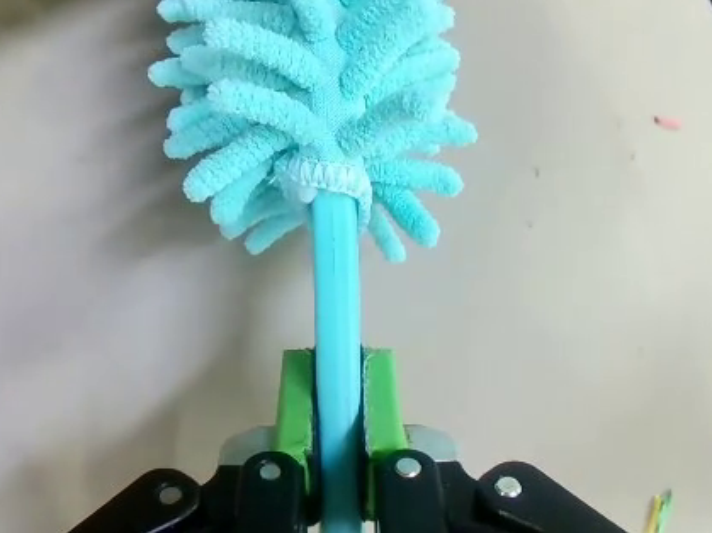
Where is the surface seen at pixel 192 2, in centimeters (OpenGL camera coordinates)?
(-3.8, 6.2, -13.2)

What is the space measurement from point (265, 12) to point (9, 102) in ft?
0.317

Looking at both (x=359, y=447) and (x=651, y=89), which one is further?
(x=651, y=89)

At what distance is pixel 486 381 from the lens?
0.811 feet

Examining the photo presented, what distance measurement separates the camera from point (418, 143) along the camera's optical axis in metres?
0.141

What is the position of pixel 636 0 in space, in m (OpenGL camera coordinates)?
(0.184, 0.170, -0.347)

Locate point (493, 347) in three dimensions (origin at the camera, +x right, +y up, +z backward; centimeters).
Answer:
(5.7, -3.4, -25.1)

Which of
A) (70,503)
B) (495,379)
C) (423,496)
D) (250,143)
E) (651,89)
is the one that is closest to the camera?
(423,496)

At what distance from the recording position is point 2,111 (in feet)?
0.546

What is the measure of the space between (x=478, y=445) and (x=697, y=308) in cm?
18.9

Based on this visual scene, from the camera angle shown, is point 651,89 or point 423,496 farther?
point 651,89

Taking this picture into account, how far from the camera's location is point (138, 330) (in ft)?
0.598

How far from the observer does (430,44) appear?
14.3 cm

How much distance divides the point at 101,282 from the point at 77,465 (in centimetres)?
5.7

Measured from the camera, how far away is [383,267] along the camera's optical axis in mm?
228

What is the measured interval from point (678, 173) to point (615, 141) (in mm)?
66

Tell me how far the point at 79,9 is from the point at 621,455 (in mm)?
312

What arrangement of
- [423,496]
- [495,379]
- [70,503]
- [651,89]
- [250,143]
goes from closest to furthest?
1. [423,496]
2. [250,143]
3. [70,503]
4. [495,379]
5. [651,89]

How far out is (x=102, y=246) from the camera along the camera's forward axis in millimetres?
179

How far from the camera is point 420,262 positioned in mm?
237

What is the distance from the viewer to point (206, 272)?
0.640 feet

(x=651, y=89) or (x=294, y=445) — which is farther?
(x=651, y=89)

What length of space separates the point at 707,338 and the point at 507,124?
19.9 centimetres
